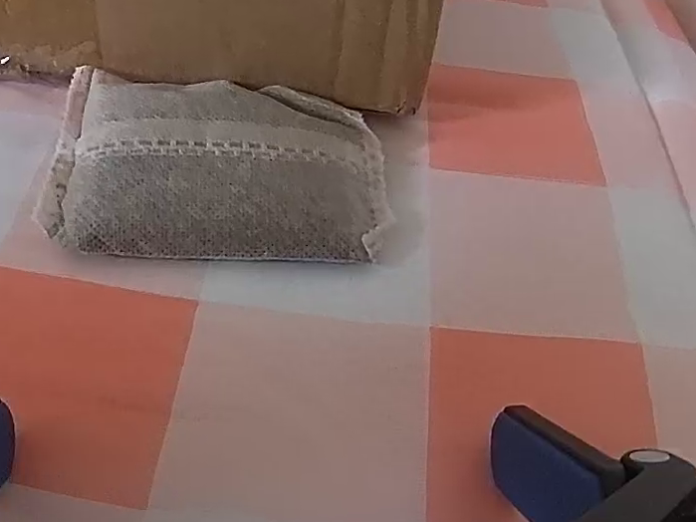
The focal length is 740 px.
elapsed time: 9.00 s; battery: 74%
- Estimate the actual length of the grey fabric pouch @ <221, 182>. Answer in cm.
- 8.9 cm
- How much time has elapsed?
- 9.00 s
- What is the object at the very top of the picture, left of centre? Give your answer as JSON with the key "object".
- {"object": "brown cardboard box"}
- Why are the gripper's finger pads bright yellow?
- The visible finger pads are dark blue, not yellow.
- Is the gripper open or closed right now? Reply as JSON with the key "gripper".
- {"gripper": "open"}
